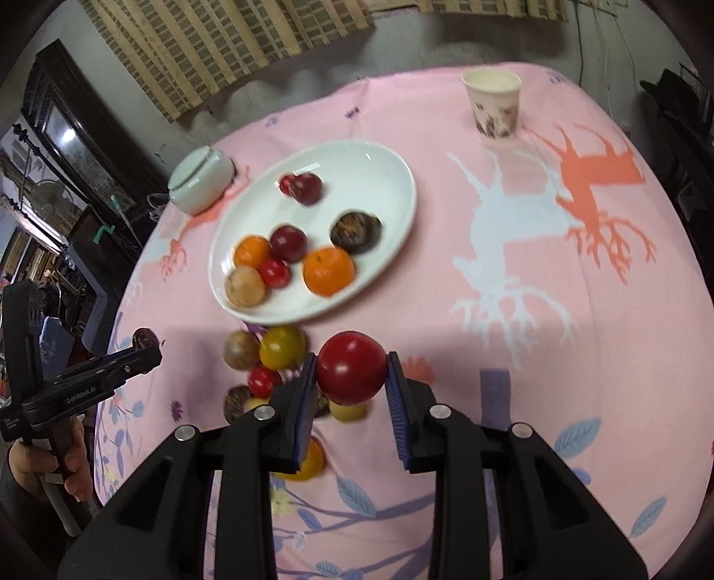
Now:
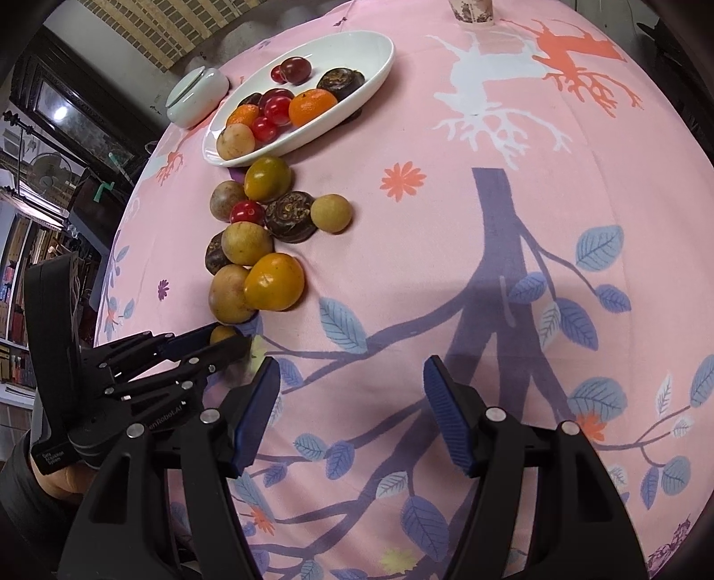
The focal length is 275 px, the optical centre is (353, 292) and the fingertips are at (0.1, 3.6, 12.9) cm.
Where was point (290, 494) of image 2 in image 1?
out of view
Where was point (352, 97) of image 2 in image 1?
[370, 273]
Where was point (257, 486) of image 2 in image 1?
out of view
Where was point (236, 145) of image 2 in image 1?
[245, 295]
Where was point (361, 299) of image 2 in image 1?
[373, 482]
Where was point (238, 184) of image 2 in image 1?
[252, 338]
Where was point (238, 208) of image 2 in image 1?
[255, 376]
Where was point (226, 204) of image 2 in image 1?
[240, 359]
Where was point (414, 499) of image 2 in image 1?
out of view
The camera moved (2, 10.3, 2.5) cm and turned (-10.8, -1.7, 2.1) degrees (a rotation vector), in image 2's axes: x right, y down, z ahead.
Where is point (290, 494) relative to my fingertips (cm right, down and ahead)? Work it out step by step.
Match in image 1: out of view, so can't triangulate
Estimated depth: about 14.4 cm
Right of the camera: about -4.2 cm
Down from the camera: about 13.6 cm
Offset = (right, down, depth) - fingertips = (-4.2, 13.6, 14.4) - (0.1, 3.6, 12.9) = (-4.3, 10.0, 1.5) cm
Between the fingers? no
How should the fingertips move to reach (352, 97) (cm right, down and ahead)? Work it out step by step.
Match in image 1: (370, 273)
Lens distortion: too large to triangulate
Estimated depth: about 18.2 cm
Right of the camera: about -0.1 cm
Down from the camera: about -15.7 cm
Offset = (right, down, depth) - fingertips = (-0.1, -15.7, 18.2) - (0.1, 3.6, 12.9) = (-0.2, -19.3, 5.3) cm
Between the fingers? no
